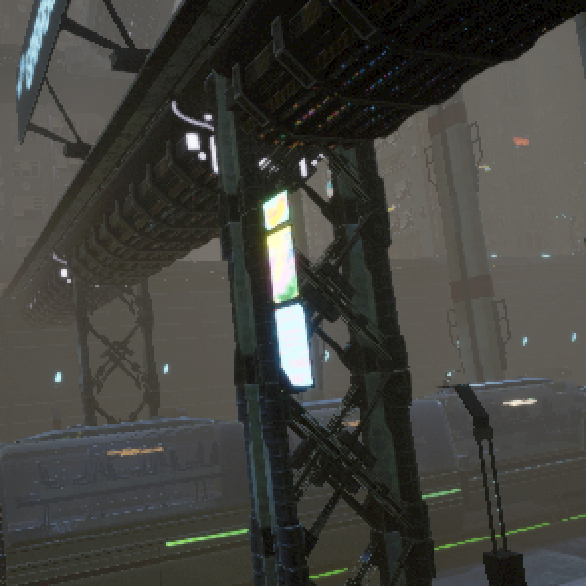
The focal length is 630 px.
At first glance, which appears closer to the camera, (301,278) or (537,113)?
(301,278)

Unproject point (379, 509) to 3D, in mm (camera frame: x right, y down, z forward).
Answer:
(1552, 4155, 12488)

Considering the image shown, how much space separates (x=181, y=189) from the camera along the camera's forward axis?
13.6 m

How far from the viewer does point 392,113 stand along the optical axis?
1092 centimetres

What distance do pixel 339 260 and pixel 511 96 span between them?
223 feet

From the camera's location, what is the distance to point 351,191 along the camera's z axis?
12.5 m

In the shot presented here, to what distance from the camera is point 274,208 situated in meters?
10.6

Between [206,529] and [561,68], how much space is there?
7808cm

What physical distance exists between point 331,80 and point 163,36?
3.26 metres

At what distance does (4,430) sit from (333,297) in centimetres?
2727

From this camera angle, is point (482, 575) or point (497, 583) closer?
point (497, 583)

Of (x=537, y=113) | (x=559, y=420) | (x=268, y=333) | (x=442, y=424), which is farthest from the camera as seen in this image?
(x=537, y=113)

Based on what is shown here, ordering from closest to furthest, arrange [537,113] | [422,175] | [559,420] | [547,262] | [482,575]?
1. [482,575]
2. [559,420]
3. [547,262]
4. [422,175]
5. [537,113]

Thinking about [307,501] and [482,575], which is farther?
[482,575]

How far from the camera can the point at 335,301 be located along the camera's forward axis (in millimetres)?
11629

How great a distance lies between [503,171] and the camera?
72323mm

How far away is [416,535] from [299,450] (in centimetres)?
245

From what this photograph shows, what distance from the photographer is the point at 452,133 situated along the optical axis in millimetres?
34982

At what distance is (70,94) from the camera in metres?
40.9

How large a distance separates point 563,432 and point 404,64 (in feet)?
82.2

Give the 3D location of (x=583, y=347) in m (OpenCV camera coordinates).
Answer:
(23.09, 4.58, 57.13)

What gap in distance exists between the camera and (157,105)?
526 inches

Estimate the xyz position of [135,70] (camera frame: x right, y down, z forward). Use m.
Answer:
(-3.05, -4.26, 11.89)
